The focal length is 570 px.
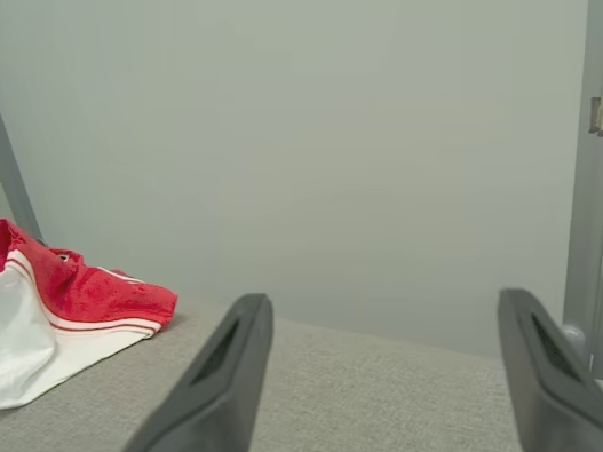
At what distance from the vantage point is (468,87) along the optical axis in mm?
602

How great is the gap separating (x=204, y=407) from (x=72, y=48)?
93.6cm

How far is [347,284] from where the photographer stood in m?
0.789

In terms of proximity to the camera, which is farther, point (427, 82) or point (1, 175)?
point (1, 175)

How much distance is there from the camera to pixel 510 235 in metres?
0.633

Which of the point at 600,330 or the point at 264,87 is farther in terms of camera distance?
the point at 264,87

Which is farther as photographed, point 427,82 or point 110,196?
point 110,196

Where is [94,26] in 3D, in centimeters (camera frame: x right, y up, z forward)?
(-29.5, 28.6, 86.8)

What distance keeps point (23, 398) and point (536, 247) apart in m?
0.518

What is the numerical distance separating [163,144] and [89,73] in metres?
0.161

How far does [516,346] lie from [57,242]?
3.746 ft

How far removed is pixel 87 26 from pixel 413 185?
1.779ft

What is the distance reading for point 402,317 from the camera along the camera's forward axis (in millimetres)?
758

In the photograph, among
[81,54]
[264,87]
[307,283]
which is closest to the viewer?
[264,87]

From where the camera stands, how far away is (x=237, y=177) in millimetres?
824

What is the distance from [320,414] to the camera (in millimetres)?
350

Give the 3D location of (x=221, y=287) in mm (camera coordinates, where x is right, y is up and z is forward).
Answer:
(-126, -100, 924)

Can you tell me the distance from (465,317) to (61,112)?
725 mm

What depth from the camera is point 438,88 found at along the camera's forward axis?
621 mm

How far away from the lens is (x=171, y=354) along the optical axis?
1.463ft

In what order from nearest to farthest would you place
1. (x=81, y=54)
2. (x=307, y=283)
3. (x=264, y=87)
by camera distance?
(x=264, y=87)
(x=307, y=283)
(x=81, y=54)

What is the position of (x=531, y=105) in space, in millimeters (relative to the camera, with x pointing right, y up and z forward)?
(239, 125, 573)

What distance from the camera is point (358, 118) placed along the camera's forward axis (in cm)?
68.7
